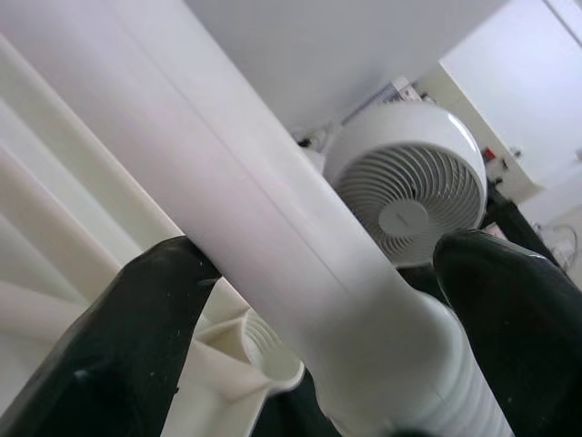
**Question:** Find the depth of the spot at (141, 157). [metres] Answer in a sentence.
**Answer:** Seen from the camera, the spot at (141, 157) lies at a depth of 0.078 m.

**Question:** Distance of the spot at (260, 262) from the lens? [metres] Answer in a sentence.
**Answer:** Measured from the camera, the spot at (260, 262) is 0.082 m away.

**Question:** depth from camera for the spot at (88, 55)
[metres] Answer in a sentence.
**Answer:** Looking through the camera, the spot at (88, 55) is about 0.072 m away.

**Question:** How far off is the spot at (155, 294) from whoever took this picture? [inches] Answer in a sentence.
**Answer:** From the viewpoint of this photo, the spot at (155, 294) is 2.7 in away.

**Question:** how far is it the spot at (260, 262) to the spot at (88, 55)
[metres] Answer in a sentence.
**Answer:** Between the spot at (260, 262) and the spot at (88, 55), the distance is 0.054 m.

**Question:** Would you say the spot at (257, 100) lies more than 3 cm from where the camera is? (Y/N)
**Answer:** Y

